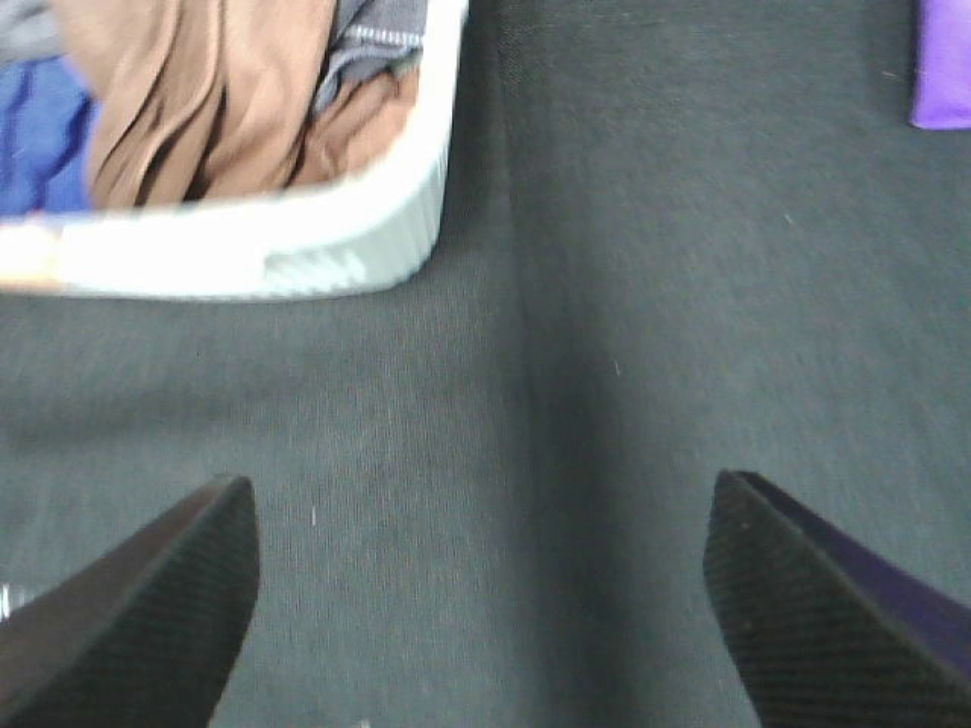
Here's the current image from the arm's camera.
What's the distance from the claw tips to the pale basket @ (x=351, y=228)? Reply in plain English.
Something like 6 inches.

Before grasping, in my camera's picture, do I need to go up or down to point straight at the purple towel @ (x=944, y=69)? Reply in plain English.
Shift up.

What advance is still needed to bring the fingertips level with the purple towel @ (x=944, y=69)? Reply in plain English.
13 inches along the approach axis.

How far is it from the fingertips to the dark table cloth @ (x=607, y=304)? Reply in plain English.
The fingertips are 12 inches from the dark table cloth @ (x=607, y=304).

